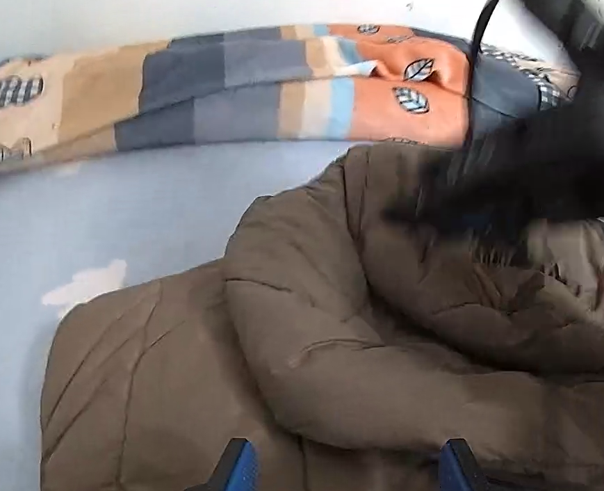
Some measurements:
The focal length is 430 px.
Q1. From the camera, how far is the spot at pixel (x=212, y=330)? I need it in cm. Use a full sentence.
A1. Measured from the camera, the spot at pixel (x=212, y=330) is 18.2 cm away.

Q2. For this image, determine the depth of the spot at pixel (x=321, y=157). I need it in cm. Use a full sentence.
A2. The distance from the camera to the spot at pixel (x=321, y=157) is 53.7 cm.

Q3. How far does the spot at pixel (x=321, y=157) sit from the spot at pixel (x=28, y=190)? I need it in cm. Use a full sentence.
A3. The spot at pixel (x=321, y=157) lies at a distance from the spot at pixel (x=28, y=190) of about 38.4 cm.

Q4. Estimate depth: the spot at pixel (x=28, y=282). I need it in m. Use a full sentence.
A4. In camera coordinates, the spot at pixel (x=28, y=282) has a depth of 0.327 m.

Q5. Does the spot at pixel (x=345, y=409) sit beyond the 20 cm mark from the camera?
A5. nope

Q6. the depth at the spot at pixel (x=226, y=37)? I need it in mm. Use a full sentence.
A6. The spot at pixel (x=226, y=37) has a depth from the camera of 821 mm.

